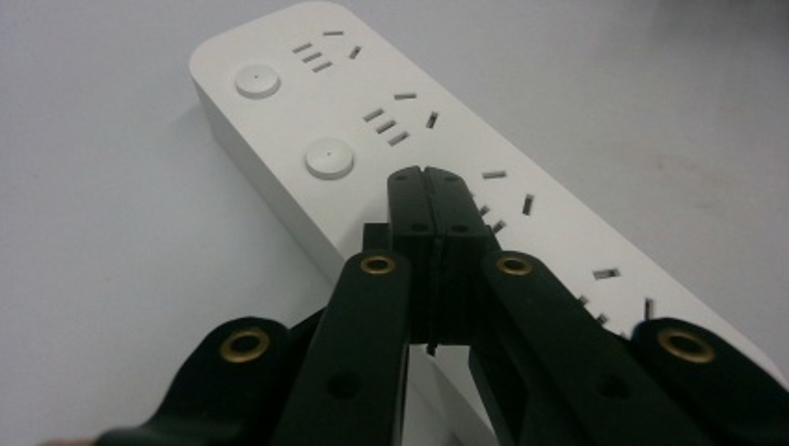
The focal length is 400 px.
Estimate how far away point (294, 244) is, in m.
0.142
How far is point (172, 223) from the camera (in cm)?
14.3
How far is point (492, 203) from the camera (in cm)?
11.8
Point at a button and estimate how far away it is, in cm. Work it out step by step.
Pixel: (330, 158)
Edge pixels: (306, 158), (352, 158)
Size in pixels = 352 − 306 = 46 px
Real size ≈ 1.4 cm
Depth = focal length × real size / size in pixels = 400 × 1.4 / 46 = 12.2 cm
